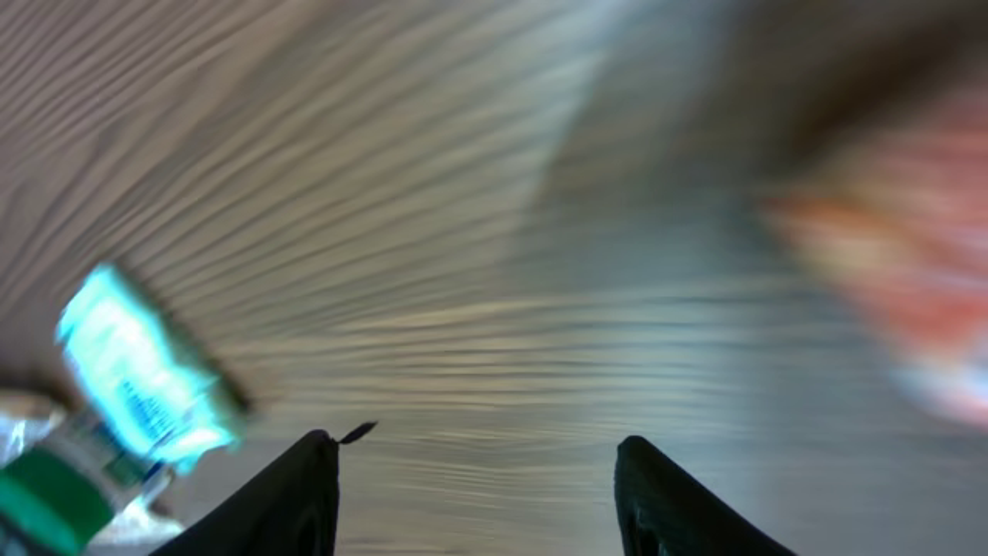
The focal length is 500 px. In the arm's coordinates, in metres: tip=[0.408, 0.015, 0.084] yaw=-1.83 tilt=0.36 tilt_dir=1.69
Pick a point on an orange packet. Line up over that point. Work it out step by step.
Orange packet: pixel (911, 294)
Going straight down, the gripper lands at: (581, 245)
Offset right in the picture ≈ 0.085 m
Offset up in the picture ≈ 0.012 m (measured parallel to the ground, though from here the point appears below the landing spot)
Picture right, in the arm's axes = (cos(yaw), sin(yaw)) = (cos(-1.83), sin(-1.83)) = (-0.256, -0.967)
Picture up, in the arm's axes = (-sin(yaw), cos(yaw)) = (0.967, -0.256)
Move = offset right × picture right + offset up × picture up = 0.085 × (-0.256, -0.967) + 0.012 × (0.967, -0.256) = (-0.010, -0.085) m
New position = tip + move = (0.408, 0.015) + (-0.010, -0.085) = (0.398, -0.070) m
Length of the move = √((-0.010)² + (-0.085)²) = 0.086 m
Lined up before the move (within 0.02 m)? 0.086 ≥ 0.02, so no
